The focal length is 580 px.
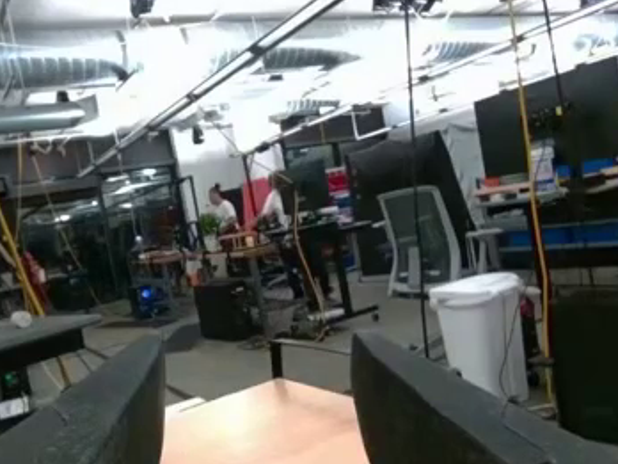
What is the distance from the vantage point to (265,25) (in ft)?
15.09

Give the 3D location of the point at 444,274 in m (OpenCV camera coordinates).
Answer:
(0.703, 0.230, 3.209)

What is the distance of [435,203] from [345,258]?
1.18 metres

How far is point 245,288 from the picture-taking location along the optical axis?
4.24 metres

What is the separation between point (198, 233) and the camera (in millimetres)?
4781

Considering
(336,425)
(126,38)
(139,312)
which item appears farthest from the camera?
(139,312)

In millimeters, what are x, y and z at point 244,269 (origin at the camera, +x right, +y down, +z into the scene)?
(-507, 287, 4387)

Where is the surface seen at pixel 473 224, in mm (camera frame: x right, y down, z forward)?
(939, -37, 3574)

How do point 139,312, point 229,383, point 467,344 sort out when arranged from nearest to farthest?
point 467,344 < point 229,383 < point 139,312

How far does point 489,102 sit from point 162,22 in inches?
99.41

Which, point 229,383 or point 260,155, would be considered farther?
point 260,155

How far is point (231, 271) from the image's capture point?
4.44m

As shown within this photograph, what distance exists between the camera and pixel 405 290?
3.30m

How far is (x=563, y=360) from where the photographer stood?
88.53 inches

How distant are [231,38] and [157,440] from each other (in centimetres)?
472.1

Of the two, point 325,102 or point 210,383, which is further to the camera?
point 325,102

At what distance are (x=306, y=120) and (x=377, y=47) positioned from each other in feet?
2.65

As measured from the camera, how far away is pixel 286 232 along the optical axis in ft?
13.49

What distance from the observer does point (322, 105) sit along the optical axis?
4.97m

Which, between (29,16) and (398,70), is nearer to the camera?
(29,16)

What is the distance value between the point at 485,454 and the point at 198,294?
4449mm

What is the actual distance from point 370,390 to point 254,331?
13.821 ft

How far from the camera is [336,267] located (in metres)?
4.17
